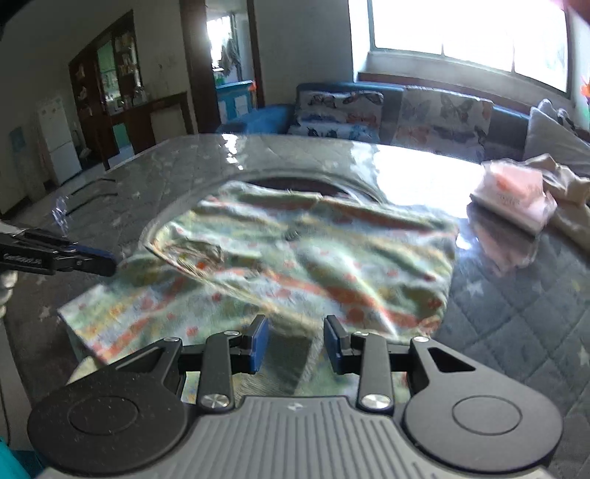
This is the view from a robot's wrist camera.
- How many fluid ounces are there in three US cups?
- Three US cups equal 24 US fluid ounces.
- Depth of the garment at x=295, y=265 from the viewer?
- ~25.6 centimeters
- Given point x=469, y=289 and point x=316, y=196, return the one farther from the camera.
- Point x=316, y=196
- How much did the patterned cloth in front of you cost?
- I can't tell its price from the photo.
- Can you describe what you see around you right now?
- My two gripper fingers with blue tips are over a patterned, multicoloured cloth lying on a dark, star-patterned quilted surface. Another gripper reaches in from the left, and a clear plastic packet lies on the right. Behind are a blue sofa with patterned cushions, a bright window and a doorway.
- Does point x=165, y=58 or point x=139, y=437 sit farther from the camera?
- Point x=165, y=58
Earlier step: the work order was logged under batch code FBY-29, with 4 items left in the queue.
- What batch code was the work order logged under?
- Batch code FBY-29.
